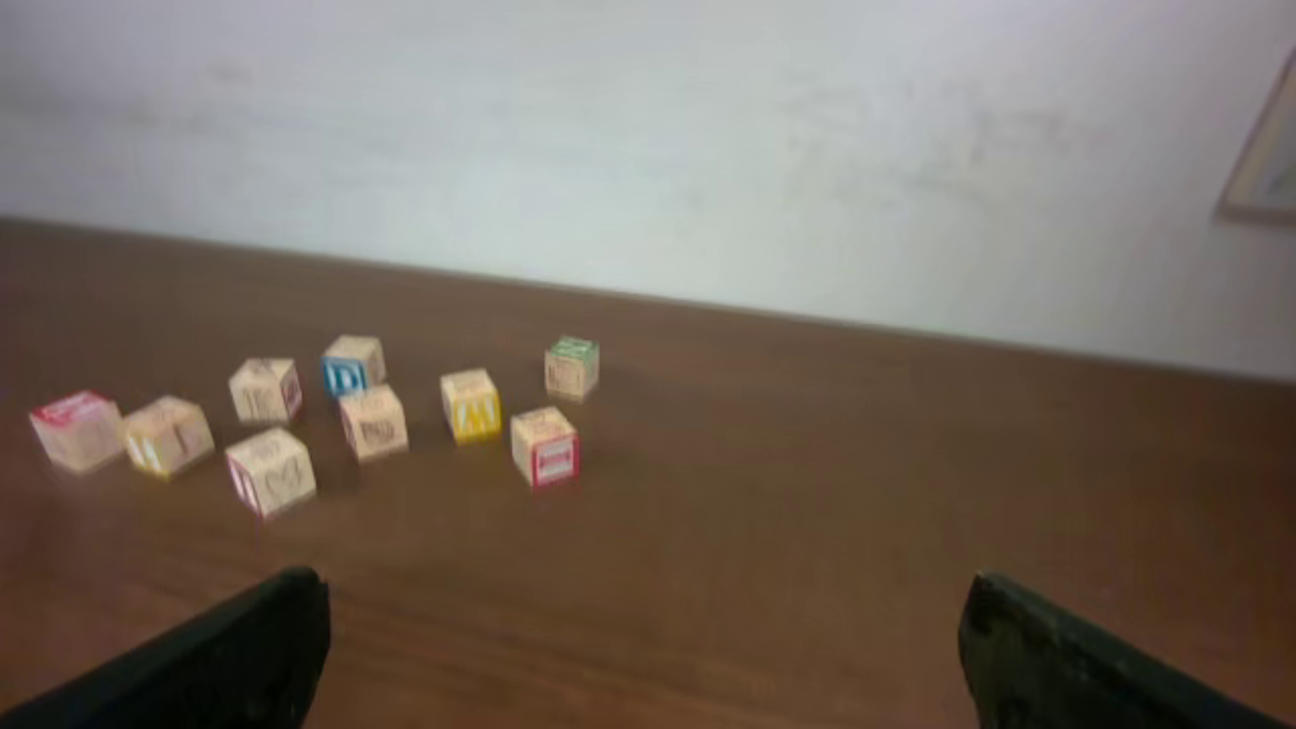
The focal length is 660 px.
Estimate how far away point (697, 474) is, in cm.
40.2
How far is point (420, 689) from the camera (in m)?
0.269
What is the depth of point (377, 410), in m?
0.390
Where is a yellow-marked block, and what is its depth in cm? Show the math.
Position in the image: (470, 395)
Edges: (465, 371), (479, 438)
Size in pixels = √((479 - 465)² + (438 - 371)²) = 68 px
Real size ≈ 4.4 cm
Depth = focal length · real size / size in pixels = 660 · 4.4 / 68 = 42.7 cm
